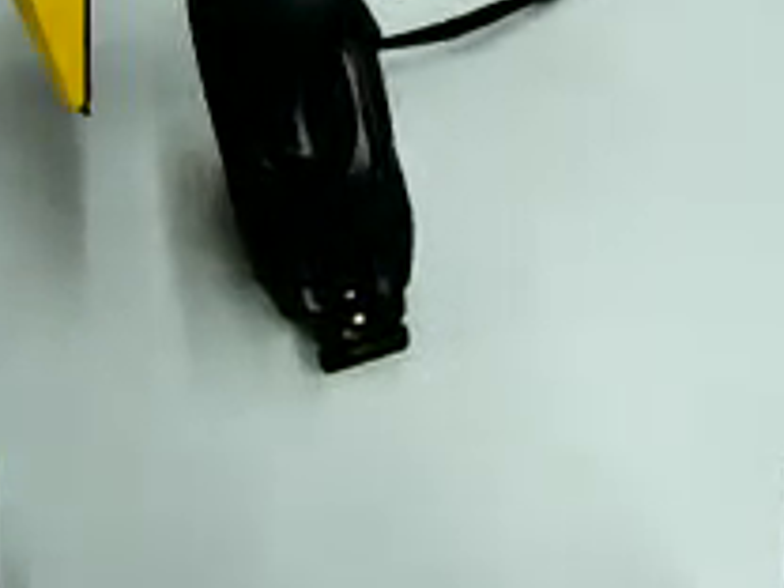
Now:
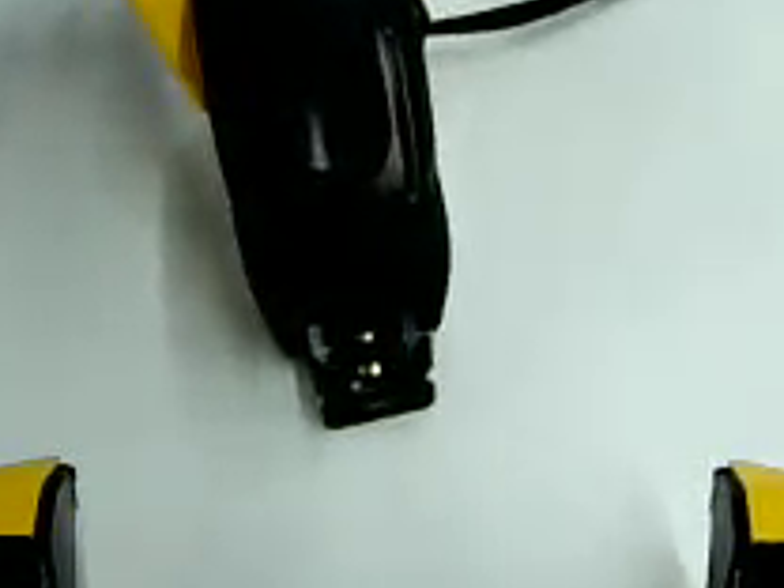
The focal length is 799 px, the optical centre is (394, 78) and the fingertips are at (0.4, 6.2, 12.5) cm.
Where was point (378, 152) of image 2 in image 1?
[349, 140]
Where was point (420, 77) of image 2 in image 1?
[378, 80]
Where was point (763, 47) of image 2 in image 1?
[680, 37]
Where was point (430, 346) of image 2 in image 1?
[402, 296]
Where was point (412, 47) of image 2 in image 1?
[370, 56]
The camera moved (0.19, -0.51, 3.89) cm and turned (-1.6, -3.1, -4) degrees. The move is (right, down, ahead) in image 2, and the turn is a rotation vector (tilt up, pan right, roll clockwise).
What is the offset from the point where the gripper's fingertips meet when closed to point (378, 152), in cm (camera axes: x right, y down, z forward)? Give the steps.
Match in image 1: (349, 140)
Lens distortion: small
Corrected for the turn = (349, 140) rotated by (1.6, 3.1, 4) degrees = (389, 116)
Disparity in y = 116 - 152 = -36 px
Pixels from centre = 116 - 78 = 38 px
Depth = (focal length * move down - pixels from centre * move ahead) / disparity = (799 * (-0.51) - 38 * 3.89) / (-36) = (-407.49 - 147.82) / (-36) = -555.31 / (-36) = 15.4 cm
Right of the camera = (x - centre x) * depth / focal length = (378 - 394) * 15.4 / 799 = -0.3 cm
Down from the camera = (y - centre y) * depth / focal length = (152 - 78) * 15.4 / 799 = 1.4 cm
From the fingertips = (right, down, depth) - fingertips = (-0.3, 1.4, 15.4) - (0.4, 6.2, 12.5) = (-0.7, -4.8, 2.9) cm
Is that point where the fingertips would close? no
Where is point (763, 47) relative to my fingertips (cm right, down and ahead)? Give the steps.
Match in image 1: (680, 37)
Lens distortion: too large to triangulate
Depth by eye ~ 25.9 cm
Right of the camera ~ 12.9 cm
Down from the camera ~ -1.1 cm
From the fingertips = (right, down, depth) - fingertips = (12.9, -1.1, 25.9) - (0.4, 6.2, 12.5) = (12.5, -7.3, 13.4) cm
Is that point where the fingertips would close? no
